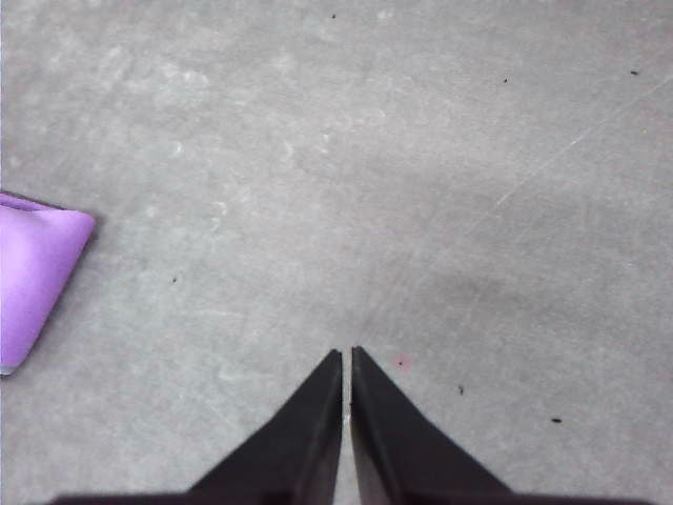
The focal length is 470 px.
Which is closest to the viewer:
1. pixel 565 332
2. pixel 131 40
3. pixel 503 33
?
pixel 565 332

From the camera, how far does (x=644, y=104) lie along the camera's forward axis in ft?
1.07

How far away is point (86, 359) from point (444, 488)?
0.30m

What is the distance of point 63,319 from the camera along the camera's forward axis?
0.32m

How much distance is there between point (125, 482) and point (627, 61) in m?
0.43

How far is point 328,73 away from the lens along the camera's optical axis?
0.36 metres

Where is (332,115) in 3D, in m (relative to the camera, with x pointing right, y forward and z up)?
(-0.009, 0.349, 0.100)

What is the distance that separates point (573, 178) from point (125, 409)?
31.9 centimetres

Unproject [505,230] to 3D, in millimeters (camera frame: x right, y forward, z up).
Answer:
(103, 307, 13)

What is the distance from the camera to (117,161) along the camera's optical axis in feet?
1.16

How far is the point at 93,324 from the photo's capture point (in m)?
0.31

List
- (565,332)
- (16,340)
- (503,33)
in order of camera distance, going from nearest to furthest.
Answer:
(565,332) → (16,340) → (503,33)

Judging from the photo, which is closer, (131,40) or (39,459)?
(39,459)

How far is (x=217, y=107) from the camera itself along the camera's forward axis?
0.36 metres

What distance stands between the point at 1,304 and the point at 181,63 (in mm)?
218

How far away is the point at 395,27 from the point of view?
37.1 centimetres

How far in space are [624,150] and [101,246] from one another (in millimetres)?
360

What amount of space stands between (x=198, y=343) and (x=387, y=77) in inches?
9.13

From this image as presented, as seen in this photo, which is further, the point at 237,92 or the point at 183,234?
the point at 237,92

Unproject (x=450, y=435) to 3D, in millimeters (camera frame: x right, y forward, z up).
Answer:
(59, 269, -104)

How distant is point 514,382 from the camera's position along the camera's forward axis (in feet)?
0.90

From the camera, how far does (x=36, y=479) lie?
0.930ft
